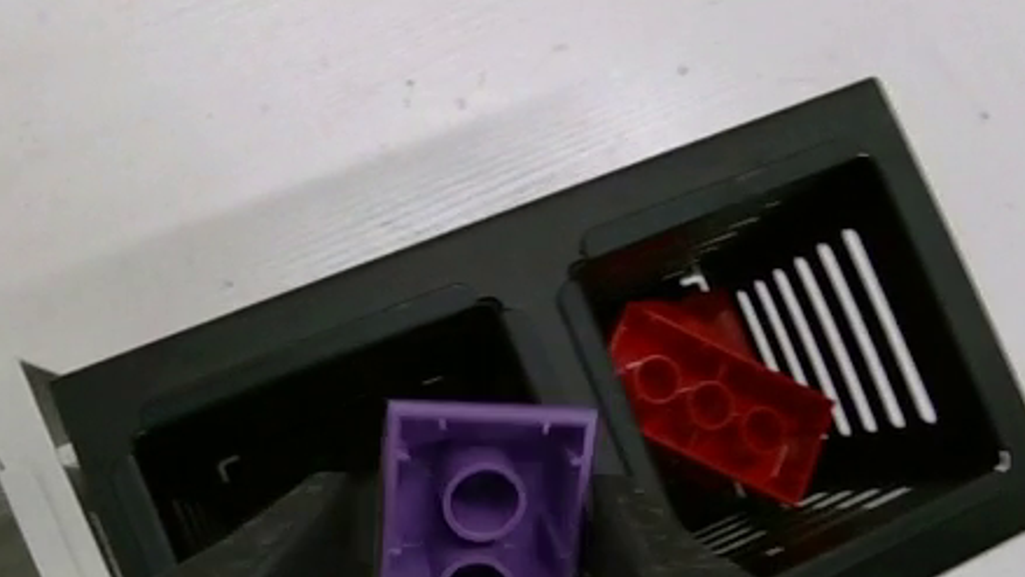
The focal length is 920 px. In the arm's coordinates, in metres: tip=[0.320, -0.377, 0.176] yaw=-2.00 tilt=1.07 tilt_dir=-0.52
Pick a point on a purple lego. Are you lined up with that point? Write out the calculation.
Purple lego: pixel (482, 480)
Spot straight below the gripper: (465, 493)
Gap right in the picture: about 0.001 m
Gap up in the picture: about 0.002 m
Picture right, in the arm's axes = (cos(yaw), sin(yaw)) = (cos(-2.00), sin(-2.00)) = (-0.416, -0.909)
Picture up, in the arm's axes = (-sin(yaw), cos(yaw)) = (0.909, -0.416)
Move = gap right * picture right + gap up * picture up = 0.001 * (-0.416, -0.909) + 0.002 * (0.909, -0.416) = (0.001, -0.002) m
Goal = tip + move = (0.320, -0.377) + (0.001, -0.002) = (0.321, -0.379) m
Distance to move = sqrt(0.001^2 + (-0.002)^2) = 0.002 m
Lined up (within 0.02 m)? 0.002 < 0.02, so yes
